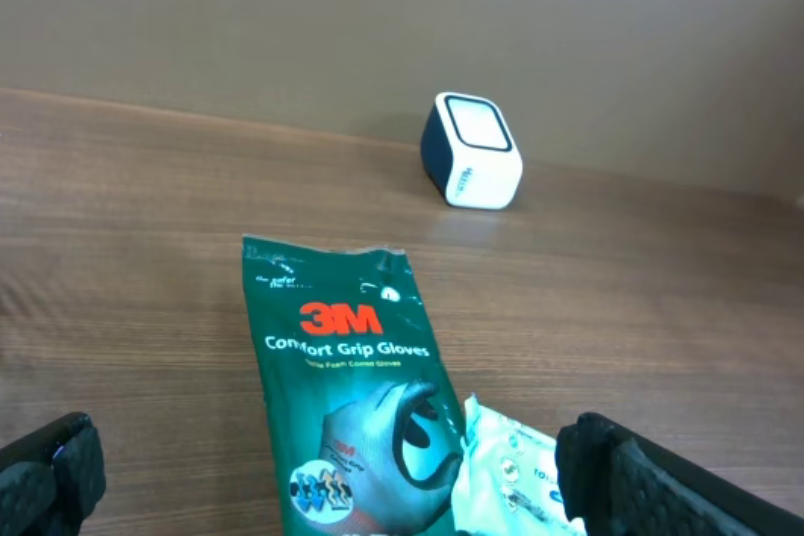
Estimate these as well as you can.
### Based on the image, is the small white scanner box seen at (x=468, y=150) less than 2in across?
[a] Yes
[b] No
[b]

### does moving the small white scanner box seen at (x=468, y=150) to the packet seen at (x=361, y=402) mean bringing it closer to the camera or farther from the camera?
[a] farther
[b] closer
[b]

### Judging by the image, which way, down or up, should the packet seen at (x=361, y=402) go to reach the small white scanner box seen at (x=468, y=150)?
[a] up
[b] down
[a]

